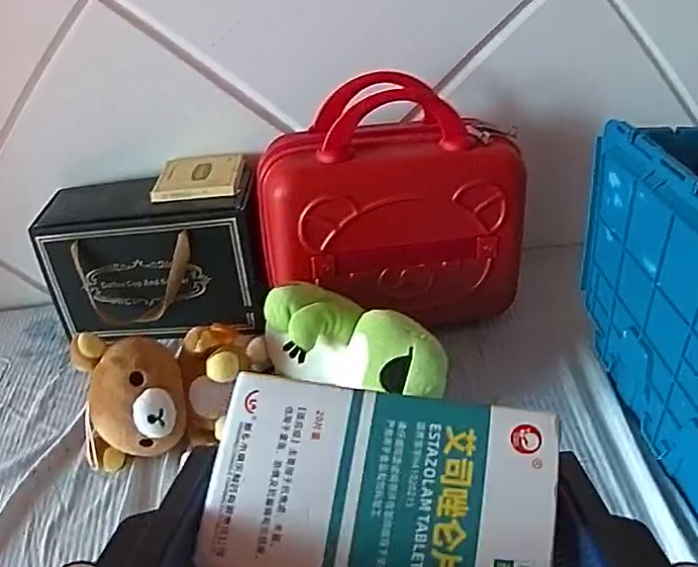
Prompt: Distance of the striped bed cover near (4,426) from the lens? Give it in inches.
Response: 25.5 in.

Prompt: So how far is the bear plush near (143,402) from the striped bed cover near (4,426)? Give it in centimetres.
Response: About 25.8 cm apart.

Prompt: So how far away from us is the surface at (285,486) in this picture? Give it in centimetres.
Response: Approximately 9.3 cm.

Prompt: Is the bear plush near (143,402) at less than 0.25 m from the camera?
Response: No.

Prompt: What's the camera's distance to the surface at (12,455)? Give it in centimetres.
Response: About 61.0 cm from the camera.

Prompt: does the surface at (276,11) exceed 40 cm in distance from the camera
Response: Yes.

